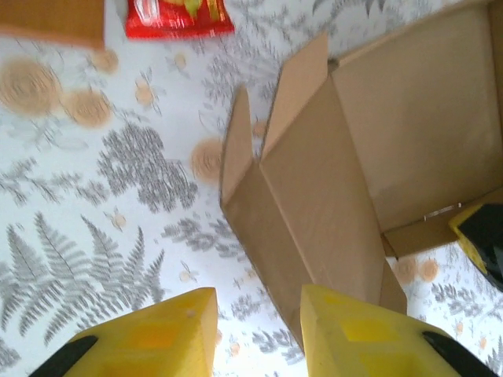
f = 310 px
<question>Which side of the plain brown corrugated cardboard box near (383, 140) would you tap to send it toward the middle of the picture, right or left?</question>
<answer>right</answer>
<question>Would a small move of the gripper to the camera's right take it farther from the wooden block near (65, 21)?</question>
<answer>yes</answer>
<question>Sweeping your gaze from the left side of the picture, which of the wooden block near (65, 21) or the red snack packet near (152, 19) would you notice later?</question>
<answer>the red snack packet</answer>
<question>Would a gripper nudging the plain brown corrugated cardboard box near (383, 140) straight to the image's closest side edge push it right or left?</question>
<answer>right</answer>
